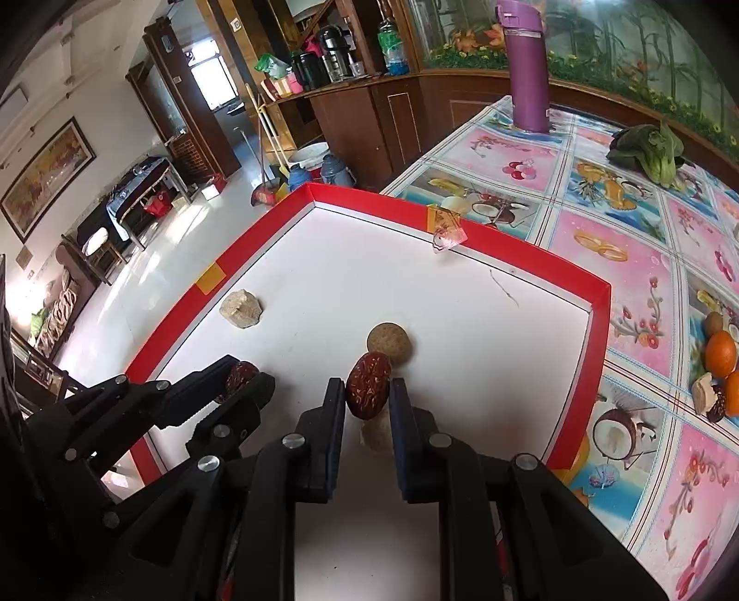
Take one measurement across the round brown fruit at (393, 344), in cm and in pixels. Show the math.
True size ≈ 2.4 cm
Endpoints: (370, 331), (411, 354)
Apparent size = √((411 - 370)² + (354 - 331)²) = 47 px
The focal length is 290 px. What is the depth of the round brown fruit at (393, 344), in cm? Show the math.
Distance = focal length · true size / apparent size = 290 · 2.4 / 47 = 14.8 cm
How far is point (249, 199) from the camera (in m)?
2.202
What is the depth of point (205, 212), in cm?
242.1
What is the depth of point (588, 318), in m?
0.143
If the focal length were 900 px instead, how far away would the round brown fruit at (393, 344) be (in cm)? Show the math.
Distance = focal length · true size / apparent size = 900 · 2.4 / 47 = 46.0 cm
